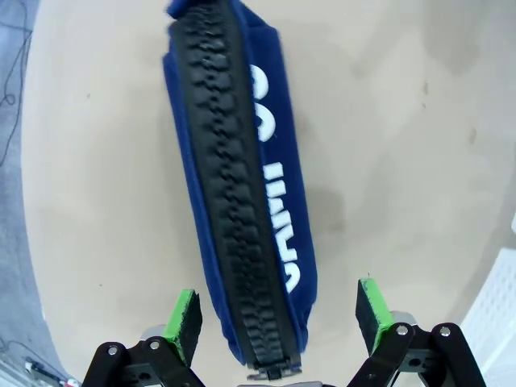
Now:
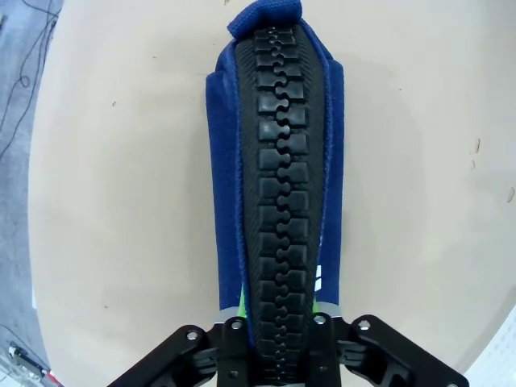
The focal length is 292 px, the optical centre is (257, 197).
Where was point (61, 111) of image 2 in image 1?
[45, 110]
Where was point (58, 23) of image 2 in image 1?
[33, 36]
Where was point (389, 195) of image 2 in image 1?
[341, 143]
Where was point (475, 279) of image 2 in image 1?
[448, 221]
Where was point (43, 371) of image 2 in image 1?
[61, 382]
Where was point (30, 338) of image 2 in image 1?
[44, 350]
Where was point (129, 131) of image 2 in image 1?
[103, 117]
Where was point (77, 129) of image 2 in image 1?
[60, 123]
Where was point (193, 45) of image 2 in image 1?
[149, 36]
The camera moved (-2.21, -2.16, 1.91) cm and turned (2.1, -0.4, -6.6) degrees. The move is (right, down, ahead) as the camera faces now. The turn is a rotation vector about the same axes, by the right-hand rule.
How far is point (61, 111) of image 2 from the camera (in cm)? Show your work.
In image 1: (45, 110)
Lens distortion: too large to triangulate
Depth ≈ 17.1 cm
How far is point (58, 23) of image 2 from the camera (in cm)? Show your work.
In image 1: (33, 36)
Lens distortion: too large to triangulate
Depth ≈ 15.3 cm
